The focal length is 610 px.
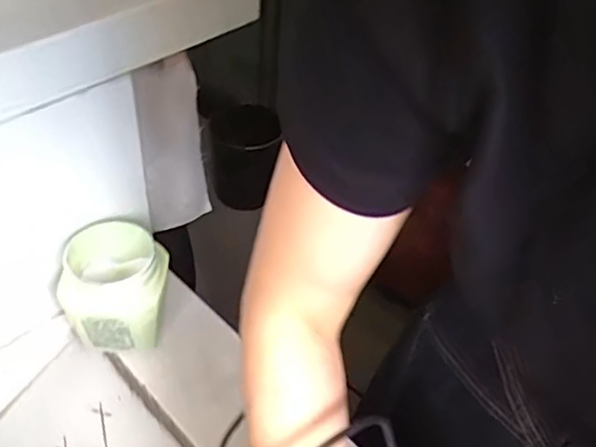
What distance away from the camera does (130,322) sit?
513mm

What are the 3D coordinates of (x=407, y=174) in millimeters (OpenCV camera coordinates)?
(45, -20, 262)

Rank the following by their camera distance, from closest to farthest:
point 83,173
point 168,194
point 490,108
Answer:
1. point 490,108
2. point 83,173
3. point 168,194

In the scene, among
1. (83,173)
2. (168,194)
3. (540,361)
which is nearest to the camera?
(540,361)

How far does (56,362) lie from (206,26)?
0.369m

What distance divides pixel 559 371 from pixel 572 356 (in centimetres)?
2.3

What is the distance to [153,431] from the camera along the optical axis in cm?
54.5

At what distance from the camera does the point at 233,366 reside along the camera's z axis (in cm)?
55.3

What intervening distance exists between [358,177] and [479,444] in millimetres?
304

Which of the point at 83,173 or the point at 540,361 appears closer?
the point at 540,361

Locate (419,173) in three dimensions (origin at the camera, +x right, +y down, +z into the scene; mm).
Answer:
(49, -21, 260)

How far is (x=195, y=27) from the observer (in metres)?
0.526

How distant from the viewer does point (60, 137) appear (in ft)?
1.590

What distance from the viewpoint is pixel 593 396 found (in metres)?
0.244

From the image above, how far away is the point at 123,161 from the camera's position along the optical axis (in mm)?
550

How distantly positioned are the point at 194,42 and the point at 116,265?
0.220 m

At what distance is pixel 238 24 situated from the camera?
22.28 inches

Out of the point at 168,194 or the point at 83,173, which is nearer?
the point at 83,173

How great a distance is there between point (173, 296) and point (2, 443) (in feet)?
0.754

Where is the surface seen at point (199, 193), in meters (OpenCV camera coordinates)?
(-0.118, -0.036, 0.708)

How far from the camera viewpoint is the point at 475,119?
0.214 meters

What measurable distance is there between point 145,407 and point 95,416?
54mm
